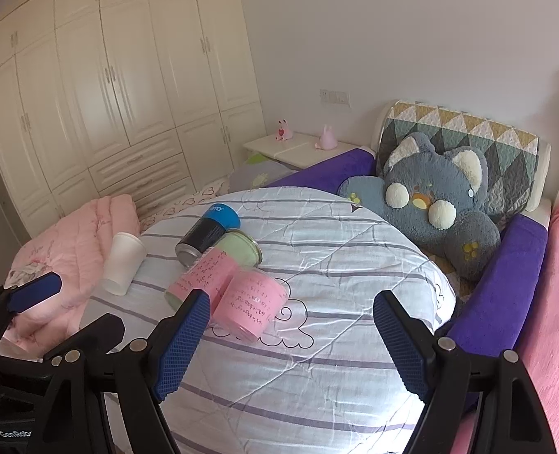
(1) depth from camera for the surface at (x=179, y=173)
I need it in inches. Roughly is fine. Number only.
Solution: 78
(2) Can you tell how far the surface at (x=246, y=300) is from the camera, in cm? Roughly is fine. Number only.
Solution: 25
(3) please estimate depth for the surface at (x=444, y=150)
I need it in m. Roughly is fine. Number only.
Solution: 0.73
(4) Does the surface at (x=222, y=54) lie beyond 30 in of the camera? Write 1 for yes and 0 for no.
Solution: 1
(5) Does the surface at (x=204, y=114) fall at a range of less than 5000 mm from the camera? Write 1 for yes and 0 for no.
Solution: 1
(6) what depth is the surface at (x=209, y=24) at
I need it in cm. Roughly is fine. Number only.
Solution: 153
